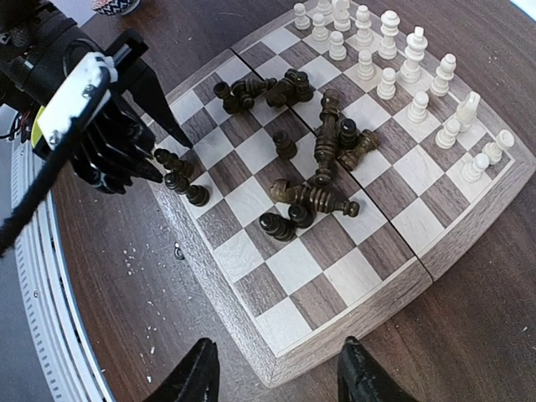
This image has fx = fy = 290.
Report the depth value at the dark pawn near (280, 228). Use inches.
About 7.3 in.
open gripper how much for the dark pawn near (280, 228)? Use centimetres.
That'd be about 1.4 cm.
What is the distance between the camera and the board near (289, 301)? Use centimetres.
Approximately 19.1 cm.
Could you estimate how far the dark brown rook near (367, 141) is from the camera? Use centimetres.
The camera is 19.2 cm from the dark brown rook near (367, 141).
